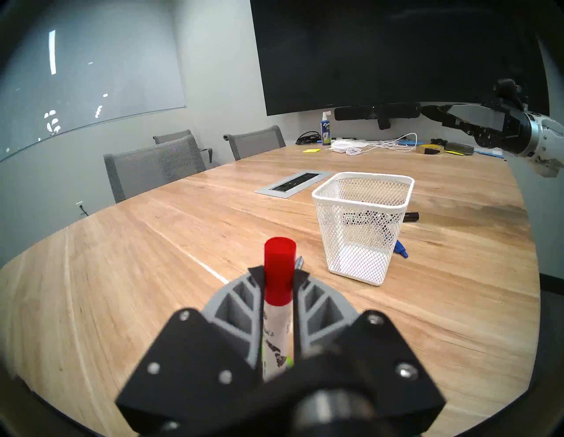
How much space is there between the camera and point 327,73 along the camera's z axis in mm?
1144

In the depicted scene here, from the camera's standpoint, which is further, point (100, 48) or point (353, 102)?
point (100, 48)

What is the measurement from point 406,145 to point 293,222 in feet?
2.975

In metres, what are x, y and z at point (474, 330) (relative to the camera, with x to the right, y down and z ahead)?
(0.187, 0.110, 0.166)

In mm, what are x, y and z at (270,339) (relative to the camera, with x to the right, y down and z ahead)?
(-6, 76, 127)

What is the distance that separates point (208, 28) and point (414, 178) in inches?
88.37

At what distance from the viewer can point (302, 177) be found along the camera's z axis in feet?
2.254

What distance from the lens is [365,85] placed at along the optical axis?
105.0 cm

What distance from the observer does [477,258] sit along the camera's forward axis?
0.251 meters

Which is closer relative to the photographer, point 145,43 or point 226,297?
point 226,297

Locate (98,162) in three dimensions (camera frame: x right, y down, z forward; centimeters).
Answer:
(-182.7, -54.7, 188.8)

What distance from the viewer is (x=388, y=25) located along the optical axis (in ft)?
2.732

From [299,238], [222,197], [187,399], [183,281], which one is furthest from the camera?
[222,197]

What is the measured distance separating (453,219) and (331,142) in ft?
3.460

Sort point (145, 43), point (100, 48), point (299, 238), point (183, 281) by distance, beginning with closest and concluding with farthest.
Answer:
point (183, 281)
point (299, 238)
point (100, 48)
point (145, 43)

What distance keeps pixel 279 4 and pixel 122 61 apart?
1.790 m

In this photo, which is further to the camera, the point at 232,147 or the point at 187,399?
the point at 232,147

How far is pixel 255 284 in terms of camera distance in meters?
0.103

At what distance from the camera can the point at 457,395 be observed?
0.120 meters

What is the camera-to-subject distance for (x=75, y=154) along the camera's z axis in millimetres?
1709

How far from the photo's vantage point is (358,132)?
1298 millimetres

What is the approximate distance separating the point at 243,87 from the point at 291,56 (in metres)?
0.655

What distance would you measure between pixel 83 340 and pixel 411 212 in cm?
55.0
